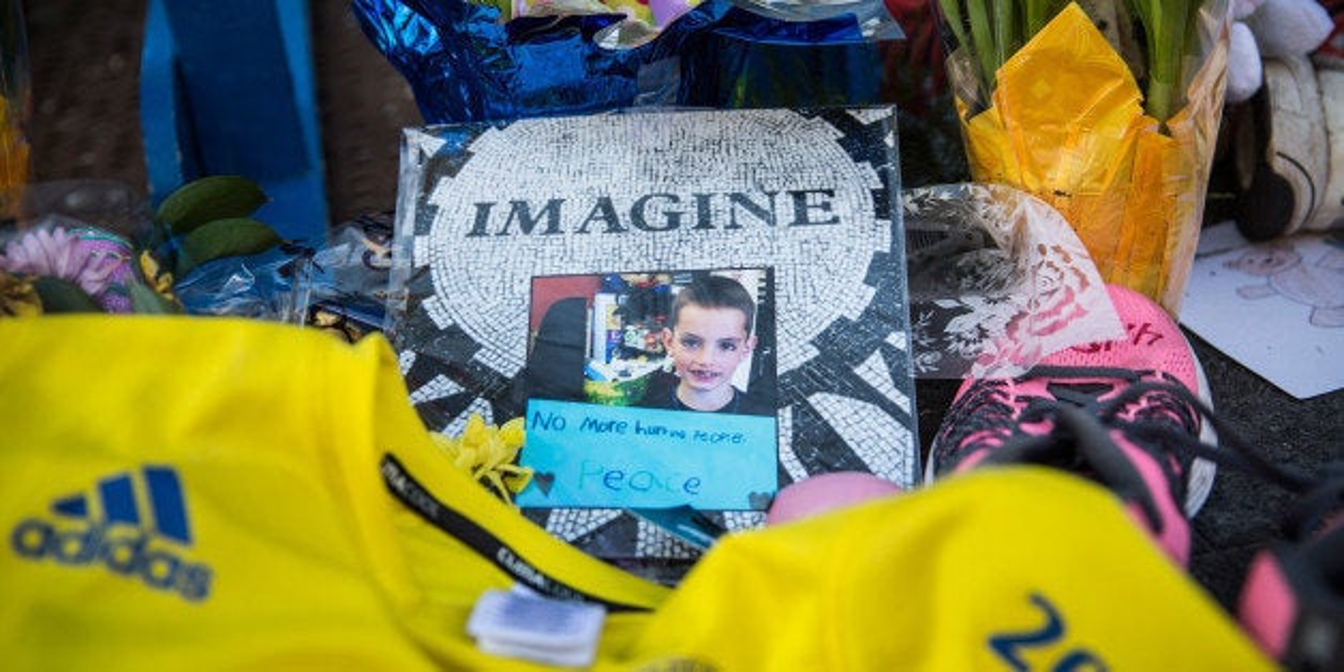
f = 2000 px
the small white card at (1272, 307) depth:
101.0cm
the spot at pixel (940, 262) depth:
91.2cm
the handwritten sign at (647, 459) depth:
81.5cm
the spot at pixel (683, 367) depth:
84.0cm
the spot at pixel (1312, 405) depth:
95.4cm
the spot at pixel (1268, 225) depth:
103.7cm
